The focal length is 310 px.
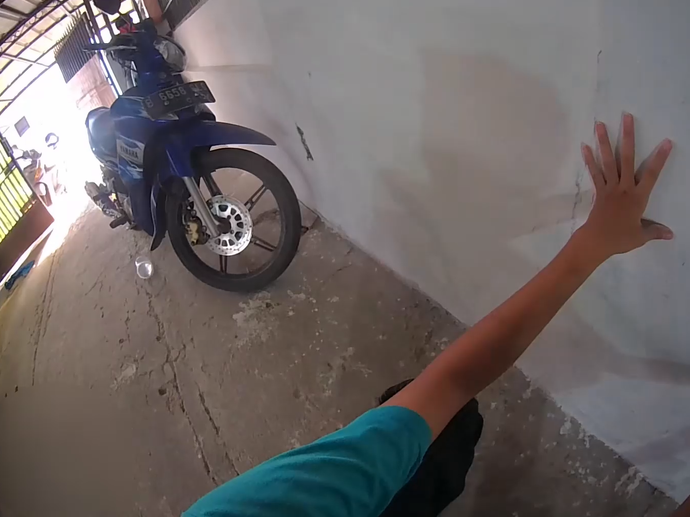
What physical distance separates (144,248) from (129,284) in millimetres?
288

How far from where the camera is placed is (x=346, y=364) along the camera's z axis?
0.894 m

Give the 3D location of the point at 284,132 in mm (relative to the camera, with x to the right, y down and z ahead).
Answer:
(-230, -469, 1090)

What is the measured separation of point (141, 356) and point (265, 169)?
2.972ft

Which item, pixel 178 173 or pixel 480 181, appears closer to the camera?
pixel 480 181

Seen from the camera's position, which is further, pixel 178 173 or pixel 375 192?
pixel 178 173

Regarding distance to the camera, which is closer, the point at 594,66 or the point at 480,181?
the point at 594,66

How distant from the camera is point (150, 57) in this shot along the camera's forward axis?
0.811m

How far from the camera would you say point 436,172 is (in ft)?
1.833

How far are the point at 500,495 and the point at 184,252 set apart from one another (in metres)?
1.331

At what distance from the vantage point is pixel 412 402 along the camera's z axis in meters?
0.262

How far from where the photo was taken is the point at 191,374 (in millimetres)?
974

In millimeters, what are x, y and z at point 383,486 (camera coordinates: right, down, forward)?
(28, 175, 191)

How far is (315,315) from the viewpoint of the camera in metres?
1.013

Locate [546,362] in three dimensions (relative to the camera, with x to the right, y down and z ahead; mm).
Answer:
(498, 262, 629)

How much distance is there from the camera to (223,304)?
115.3cm

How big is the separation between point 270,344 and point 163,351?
48.7 cm

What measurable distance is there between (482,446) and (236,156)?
1171mm

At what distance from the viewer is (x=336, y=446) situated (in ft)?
0.672

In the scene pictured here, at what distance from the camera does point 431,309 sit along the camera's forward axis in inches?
36.74

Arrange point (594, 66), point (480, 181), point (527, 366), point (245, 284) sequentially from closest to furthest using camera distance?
point (594, 66) < point (480, 181) < point (527, 366) < point (245, 284)

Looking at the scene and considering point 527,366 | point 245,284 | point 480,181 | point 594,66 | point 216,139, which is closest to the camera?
point 594,66

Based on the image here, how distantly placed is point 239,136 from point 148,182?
395 mm
